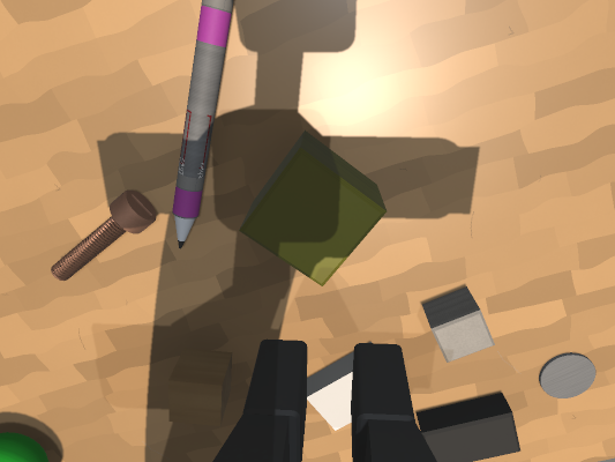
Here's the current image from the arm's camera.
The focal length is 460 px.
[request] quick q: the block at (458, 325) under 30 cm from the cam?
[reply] yes
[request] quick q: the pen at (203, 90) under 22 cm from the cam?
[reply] yes
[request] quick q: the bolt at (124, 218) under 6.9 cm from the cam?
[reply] no
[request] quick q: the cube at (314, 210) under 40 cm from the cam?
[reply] yes
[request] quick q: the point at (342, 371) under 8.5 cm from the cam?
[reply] no
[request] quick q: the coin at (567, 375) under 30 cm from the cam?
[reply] yes
